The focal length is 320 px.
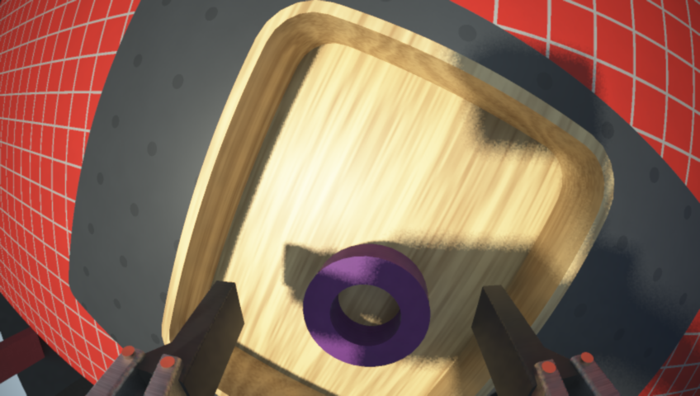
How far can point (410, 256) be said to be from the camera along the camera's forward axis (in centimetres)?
14.6

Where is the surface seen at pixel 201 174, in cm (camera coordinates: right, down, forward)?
(-6.0, -0.9, 11.8)

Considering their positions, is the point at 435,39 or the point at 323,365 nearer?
the point at 435,39

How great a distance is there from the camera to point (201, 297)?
16.0 cm

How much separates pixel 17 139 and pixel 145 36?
237 millimetres

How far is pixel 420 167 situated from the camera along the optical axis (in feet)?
0.457

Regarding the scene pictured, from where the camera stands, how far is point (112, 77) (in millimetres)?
166

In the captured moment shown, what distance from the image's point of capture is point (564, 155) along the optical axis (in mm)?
118

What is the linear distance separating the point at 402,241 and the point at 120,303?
218mm

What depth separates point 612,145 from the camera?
0.123 meters

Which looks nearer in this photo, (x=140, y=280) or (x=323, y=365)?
(x=323, y=365)

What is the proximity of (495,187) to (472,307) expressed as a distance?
0.198ft

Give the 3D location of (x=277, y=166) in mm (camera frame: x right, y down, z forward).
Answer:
(-35, -15, 150)

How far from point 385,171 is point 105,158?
191 mm

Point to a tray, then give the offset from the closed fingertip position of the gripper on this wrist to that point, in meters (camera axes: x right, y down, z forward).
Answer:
(390,174), offset (0.015, -0.055, 0.025)

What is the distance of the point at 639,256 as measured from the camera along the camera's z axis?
12.6 cm

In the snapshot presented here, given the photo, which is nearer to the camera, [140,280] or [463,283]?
[463,283]

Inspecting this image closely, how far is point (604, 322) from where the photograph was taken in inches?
5.28
